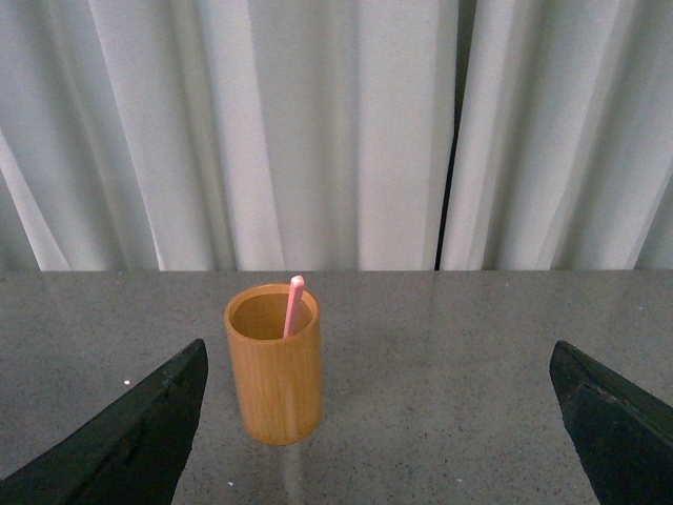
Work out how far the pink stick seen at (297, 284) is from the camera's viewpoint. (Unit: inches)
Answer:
10.6
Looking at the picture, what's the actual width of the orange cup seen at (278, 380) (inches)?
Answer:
3.0
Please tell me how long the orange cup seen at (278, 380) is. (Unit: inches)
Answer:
5.9
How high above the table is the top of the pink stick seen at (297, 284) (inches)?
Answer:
8.0
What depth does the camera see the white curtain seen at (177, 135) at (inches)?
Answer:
22.2
